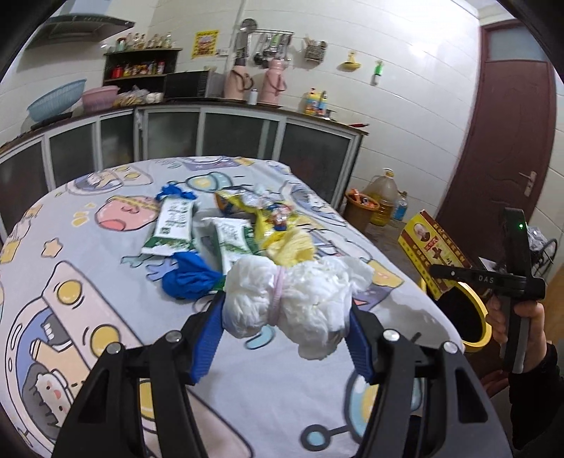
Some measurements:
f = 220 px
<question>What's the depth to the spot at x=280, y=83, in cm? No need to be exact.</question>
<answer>137 centimeters</answer>
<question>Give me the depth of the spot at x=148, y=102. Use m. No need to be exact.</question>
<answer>1.35 meters</answer>
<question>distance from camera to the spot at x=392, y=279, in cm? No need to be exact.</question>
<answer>35 centimeters</answer>
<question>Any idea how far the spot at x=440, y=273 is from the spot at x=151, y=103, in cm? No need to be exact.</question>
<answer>195 centimeters</answer>
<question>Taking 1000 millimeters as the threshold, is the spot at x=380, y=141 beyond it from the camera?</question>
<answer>Yes</answer>
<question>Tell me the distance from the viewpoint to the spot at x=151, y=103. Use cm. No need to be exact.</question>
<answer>122 centimeters</answer>
